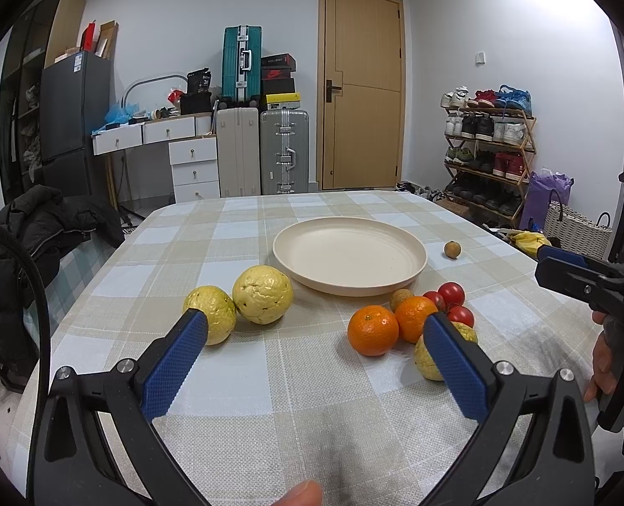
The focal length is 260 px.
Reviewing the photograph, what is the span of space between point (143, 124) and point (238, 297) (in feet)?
7.154

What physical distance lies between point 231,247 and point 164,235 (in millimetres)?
177

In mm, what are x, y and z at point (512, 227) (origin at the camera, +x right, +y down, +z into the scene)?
(1479, -162, 1482)

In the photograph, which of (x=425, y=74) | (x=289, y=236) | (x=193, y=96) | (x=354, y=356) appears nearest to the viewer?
(x=354, y=356)

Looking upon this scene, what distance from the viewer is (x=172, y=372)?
7.2 centimetres

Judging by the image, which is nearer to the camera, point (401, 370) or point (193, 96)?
point (401, 370)

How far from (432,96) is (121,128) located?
3.169 meters

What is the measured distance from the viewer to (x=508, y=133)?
49.16 inches

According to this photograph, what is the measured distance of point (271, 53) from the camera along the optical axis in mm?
2087

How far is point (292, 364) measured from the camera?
22.8 centimetres

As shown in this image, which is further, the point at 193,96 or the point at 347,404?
the point at 193,96

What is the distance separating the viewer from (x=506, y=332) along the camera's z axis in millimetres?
243

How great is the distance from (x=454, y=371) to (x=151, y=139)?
2.354 meters

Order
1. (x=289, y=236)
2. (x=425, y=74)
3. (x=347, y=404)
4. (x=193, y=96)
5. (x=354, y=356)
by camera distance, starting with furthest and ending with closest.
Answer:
1. (x=425, y=74)
2. (x=193, y=96)
3. (x=289, y=236)
4. (x=354, y=356)
5. (x=347, y=404)

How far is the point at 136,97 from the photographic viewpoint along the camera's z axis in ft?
5.987

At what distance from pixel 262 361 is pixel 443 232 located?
0.473 m

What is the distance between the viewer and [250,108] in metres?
1.827

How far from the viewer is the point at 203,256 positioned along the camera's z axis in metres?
0.412

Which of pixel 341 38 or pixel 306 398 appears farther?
pixel 341 38

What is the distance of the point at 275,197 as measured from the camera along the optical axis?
0.732 meters

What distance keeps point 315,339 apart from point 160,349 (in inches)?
7.98

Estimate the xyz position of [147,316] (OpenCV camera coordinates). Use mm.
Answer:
(-204, 81, 267)

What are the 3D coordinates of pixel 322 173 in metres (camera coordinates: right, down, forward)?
(0.115, -0.906, 2.860)
